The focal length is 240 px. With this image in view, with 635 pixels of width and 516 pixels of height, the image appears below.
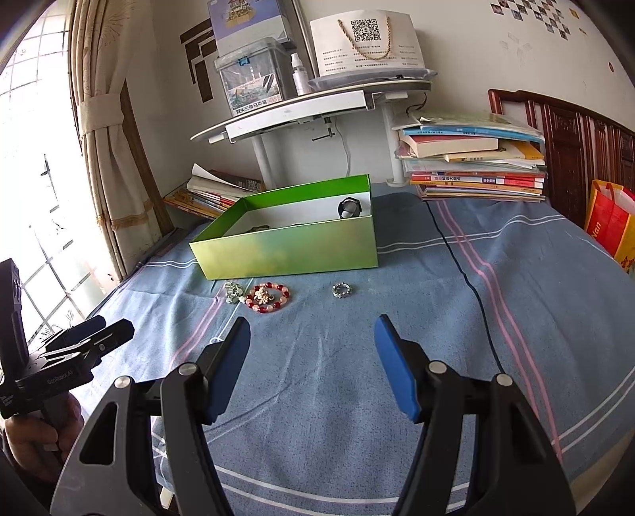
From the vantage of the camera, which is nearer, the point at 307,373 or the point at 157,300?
the point at 307,373

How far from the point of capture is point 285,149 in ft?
2.13

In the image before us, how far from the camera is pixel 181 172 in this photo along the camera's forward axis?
69.1 cm

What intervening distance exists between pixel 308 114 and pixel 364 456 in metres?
0.42

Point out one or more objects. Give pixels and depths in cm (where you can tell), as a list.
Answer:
- black watch [349,207]: 45.3 cm
- red-yellow bag [611,222]
- wooden headboard [576,147]
- open green box [290,252]: 31.8 cm
- black cable [464,274]
- small silver ring [341,290]

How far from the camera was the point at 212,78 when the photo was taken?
21.53 inches

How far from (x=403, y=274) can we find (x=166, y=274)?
0.45 m

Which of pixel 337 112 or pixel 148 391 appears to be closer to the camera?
pixel 148 391

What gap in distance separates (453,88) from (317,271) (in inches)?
24.06

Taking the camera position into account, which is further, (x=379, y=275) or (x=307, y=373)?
(x=379, y=275)

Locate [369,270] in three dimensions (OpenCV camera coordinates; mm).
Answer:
(71, 16, 308)

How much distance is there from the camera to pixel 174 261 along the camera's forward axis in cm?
49.1

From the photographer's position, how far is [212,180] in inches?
22.58

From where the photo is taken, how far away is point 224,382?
0.08 metres

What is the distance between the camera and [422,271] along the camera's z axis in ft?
0.91

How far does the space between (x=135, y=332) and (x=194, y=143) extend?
0.63 metres

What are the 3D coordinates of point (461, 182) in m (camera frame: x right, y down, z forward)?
(0.289, -0.148, 0.400)

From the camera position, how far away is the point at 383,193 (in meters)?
0.54
